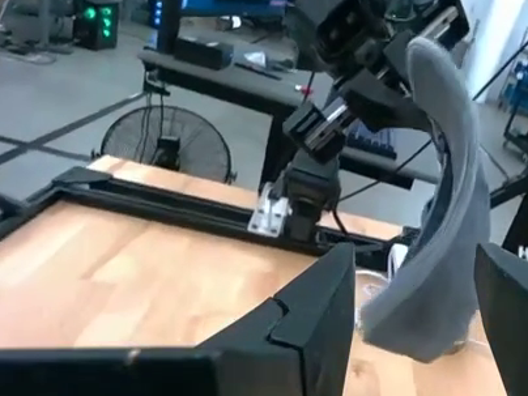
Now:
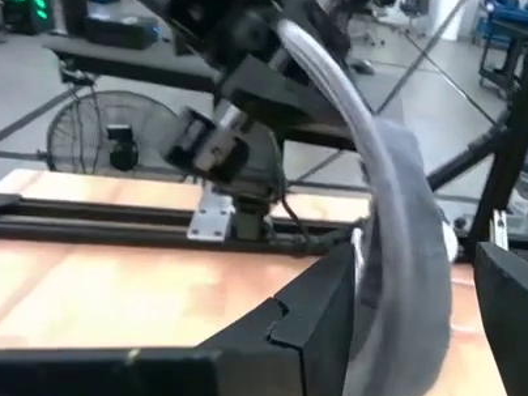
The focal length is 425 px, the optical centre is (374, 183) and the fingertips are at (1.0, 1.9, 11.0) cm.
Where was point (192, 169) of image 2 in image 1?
[304, 146]
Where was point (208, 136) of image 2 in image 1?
[318, 124]
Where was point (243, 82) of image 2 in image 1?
[356, 86]
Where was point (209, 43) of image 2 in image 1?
[336, 57]
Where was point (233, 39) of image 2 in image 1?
[353, 56]
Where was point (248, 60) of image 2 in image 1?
[363, 71]
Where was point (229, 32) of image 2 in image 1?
[352, 50]
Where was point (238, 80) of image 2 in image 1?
[353, 84]
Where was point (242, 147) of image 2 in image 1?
[338, 138]
